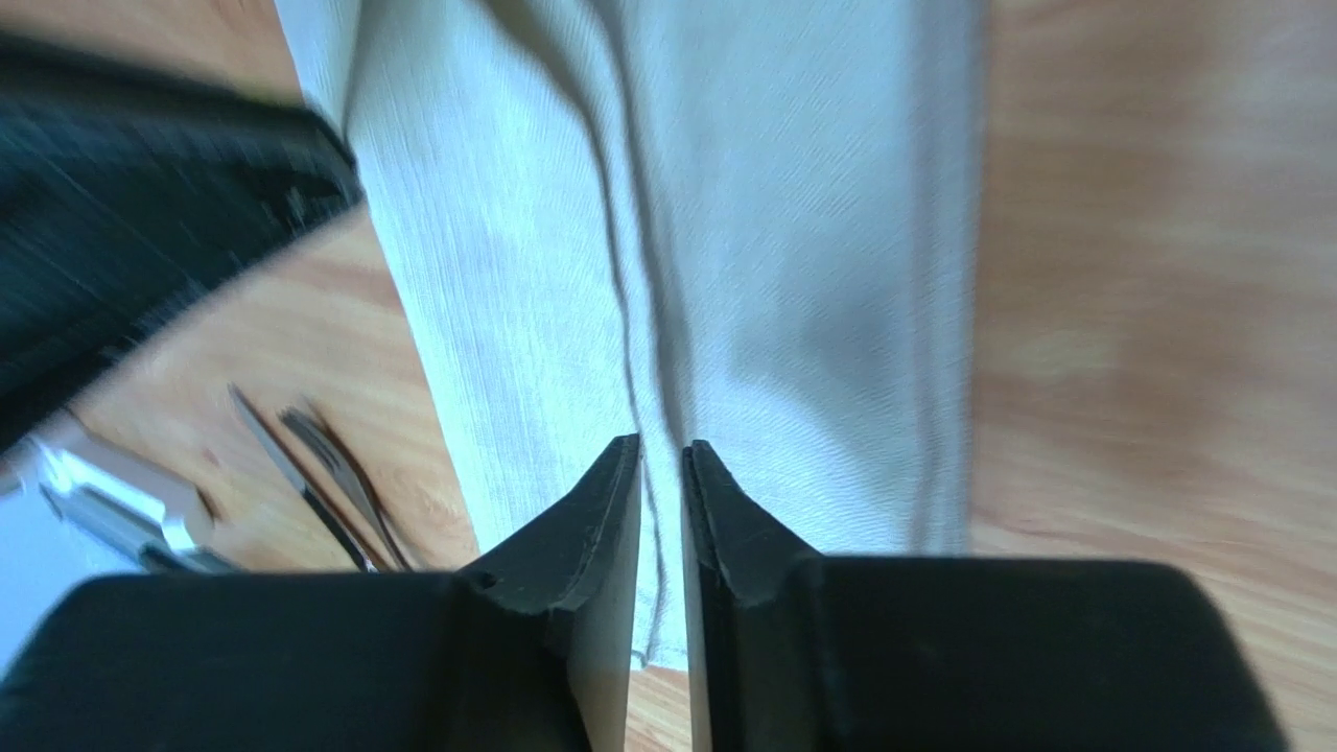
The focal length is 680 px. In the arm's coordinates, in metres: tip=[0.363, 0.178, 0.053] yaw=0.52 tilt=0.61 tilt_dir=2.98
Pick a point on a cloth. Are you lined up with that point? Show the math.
Cloth: at (671, 173)
Where the gripper would land, going straight down: (722, 381)
Offset right in the image ≈ -0.014 m
Offset up in the image ≈ 0.053 m
Image right, in the arm's axes = (cos(yaw), sin(yaw)) = (cos(0.52), sin(0.52)) = (0.868, 0.497)
Image up, in the arm's axes = (-sin(yaw), cos(yaw)) = (-0.497, 0.868)
Move = offset right × image right + offset up × image up = -0.014 × (0.868, 0.497) + 0.053 × (-0.497, 0.868) = (-0.038, 0.039) m
Target = tip + move = (0.363, 0.178) + (-0.038, 0.039) = (0.325, 0.217) m
Length of the move = √((-0.038)² + 0.039²) = 0.054 m
Lined up (within 0.02 m)? 0.054 ≥ 0.02, so no
